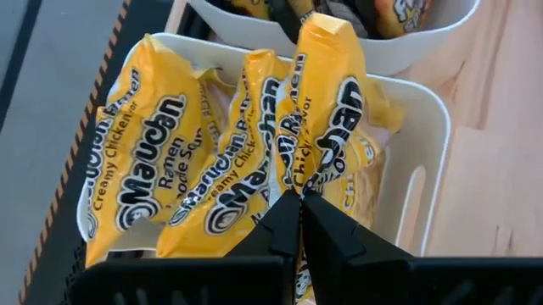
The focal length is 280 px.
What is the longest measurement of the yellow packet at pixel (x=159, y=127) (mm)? The real-world length of the yellow packet at pixel (x=159, y=127) comes to approximately 119 mm.
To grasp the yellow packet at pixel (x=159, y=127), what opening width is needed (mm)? The yellow packet at pixel (x=159, y=127) is approximately 59 mm in width.
